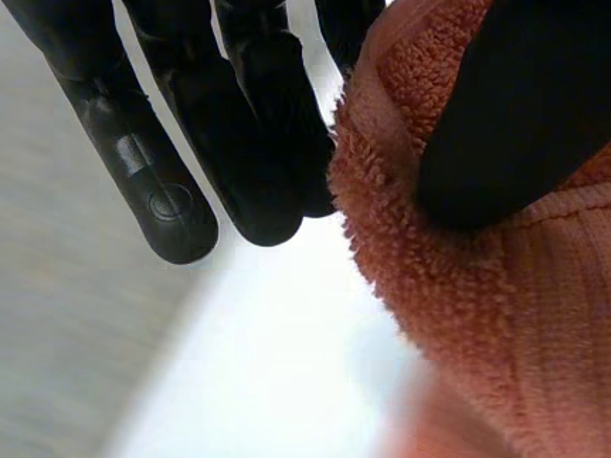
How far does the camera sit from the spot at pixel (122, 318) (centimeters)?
59.6 cm.
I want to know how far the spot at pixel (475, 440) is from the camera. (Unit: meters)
0.231 m.
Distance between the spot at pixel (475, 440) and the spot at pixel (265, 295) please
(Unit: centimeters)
26.4 cm.
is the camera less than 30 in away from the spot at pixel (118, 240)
Yep.
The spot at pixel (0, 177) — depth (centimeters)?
53.2 cm.
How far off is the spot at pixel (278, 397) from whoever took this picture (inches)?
14.7 in.
